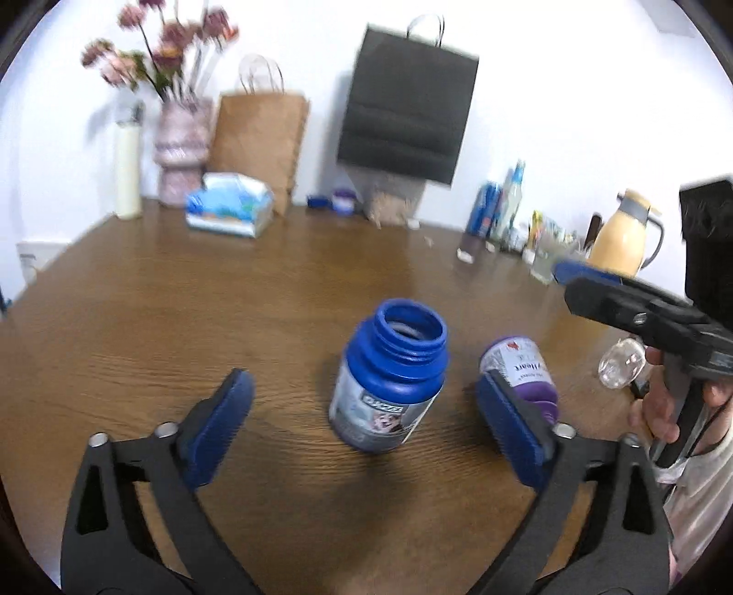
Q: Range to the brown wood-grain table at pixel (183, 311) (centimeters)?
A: Roughly 25.0 centimeters
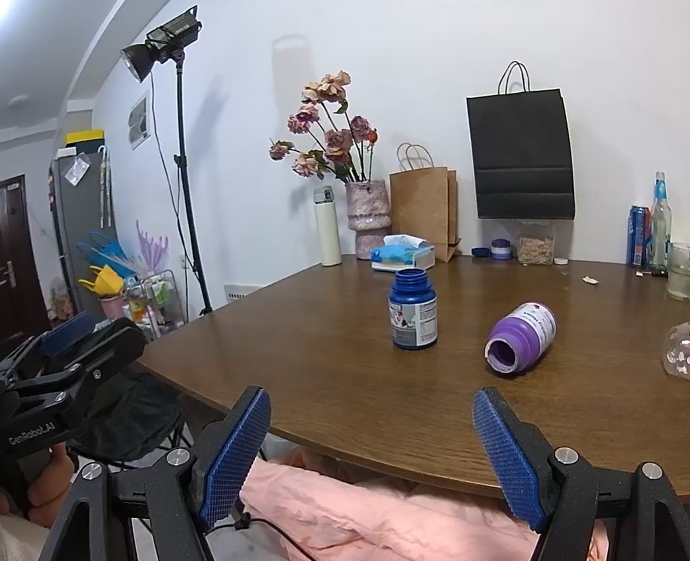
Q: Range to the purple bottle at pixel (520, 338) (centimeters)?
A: Roughly 31.3 centimeters
